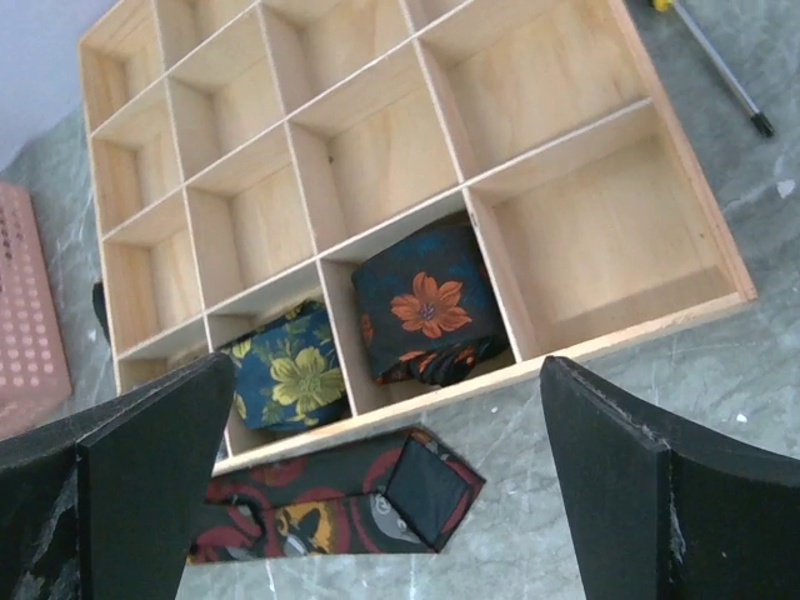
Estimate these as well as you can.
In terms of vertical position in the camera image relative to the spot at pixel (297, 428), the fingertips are further up.
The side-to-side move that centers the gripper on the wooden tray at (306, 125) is 2.7 in to the left.
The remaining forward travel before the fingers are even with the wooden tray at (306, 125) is 10.8 in.
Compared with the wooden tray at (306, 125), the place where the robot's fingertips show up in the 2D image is lower.
